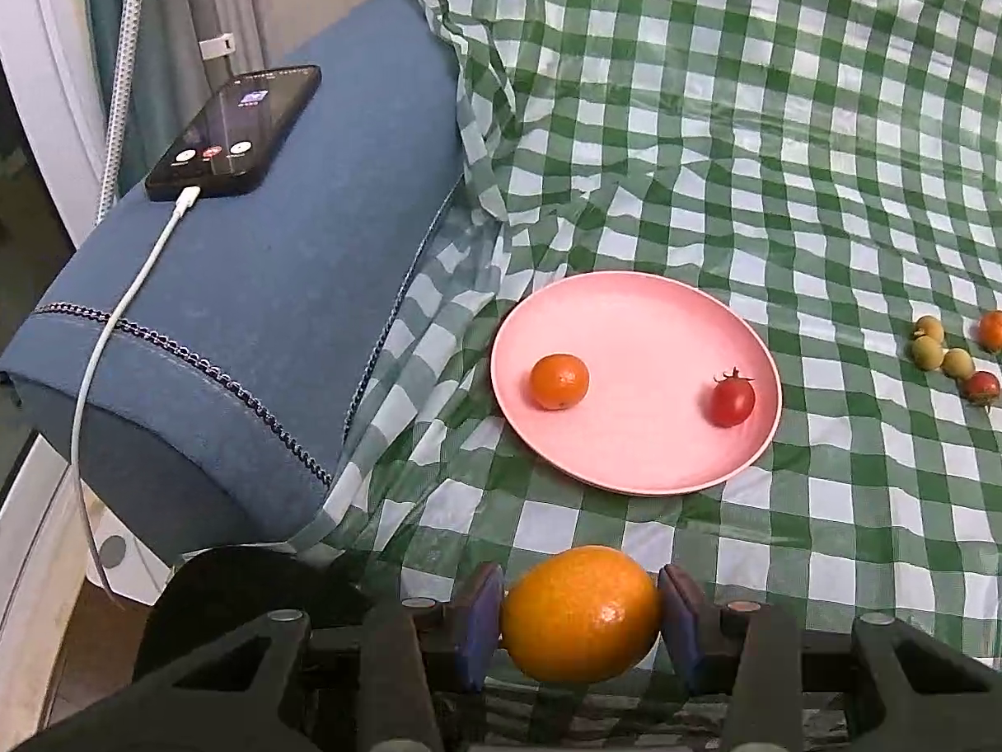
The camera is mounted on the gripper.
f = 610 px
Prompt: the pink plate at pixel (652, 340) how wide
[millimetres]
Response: 197 millimetres

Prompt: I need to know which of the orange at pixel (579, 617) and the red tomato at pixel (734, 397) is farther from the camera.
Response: the red tomato

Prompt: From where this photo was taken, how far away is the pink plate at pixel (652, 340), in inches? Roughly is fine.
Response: 18 inches

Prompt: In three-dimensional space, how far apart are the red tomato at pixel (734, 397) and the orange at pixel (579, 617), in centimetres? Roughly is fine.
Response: 30 centimetres

